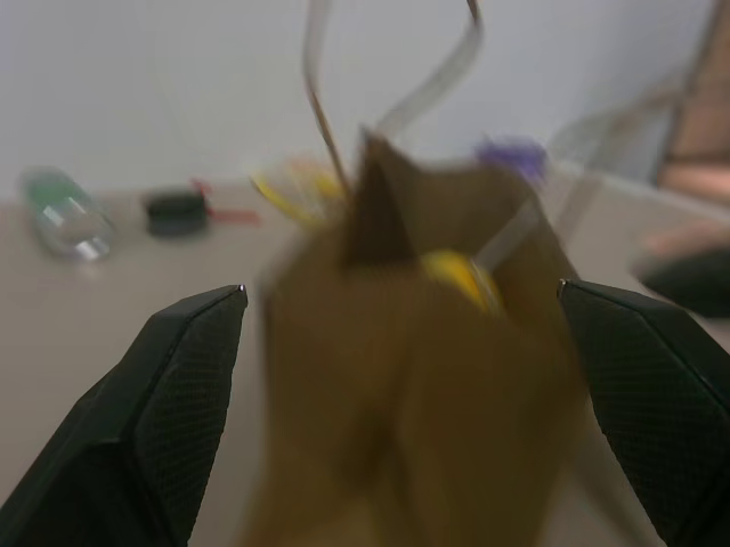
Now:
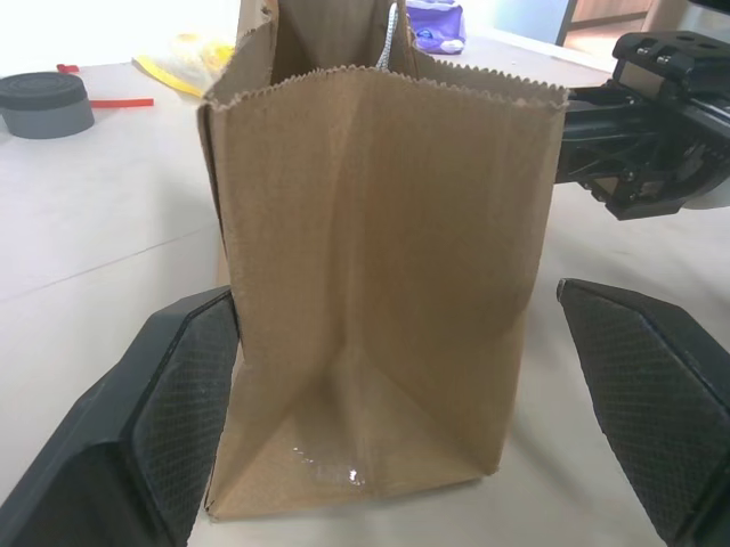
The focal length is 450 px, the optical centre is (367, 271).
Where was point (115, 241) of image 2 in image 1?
hidden
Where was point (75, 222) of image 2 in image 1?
hidden
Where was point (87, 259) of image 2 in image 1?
hidden
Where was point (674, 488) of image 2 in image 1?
on the gripper
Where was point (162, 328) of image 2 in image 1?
on the gripper
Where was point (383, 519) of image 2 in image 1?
out of view
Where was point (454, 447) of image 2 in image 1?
out of view
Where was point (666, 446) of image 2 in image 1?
on the gripper
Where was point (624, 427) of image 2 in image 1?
on the gripper
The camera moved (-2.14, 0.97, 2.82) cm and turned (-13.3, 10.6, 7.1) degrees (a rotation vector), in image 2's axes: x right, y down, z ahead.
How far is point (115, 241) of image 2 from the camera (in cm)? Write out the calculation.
Same point in image 1: hidden, so can't triangulate
Estimated depth ≈ 27.1 cm
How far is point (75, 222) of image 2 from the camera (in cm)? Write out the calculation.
Same point in image 1: hidden, so can't triangulate
Estimated depth ≈ 28.3 cm
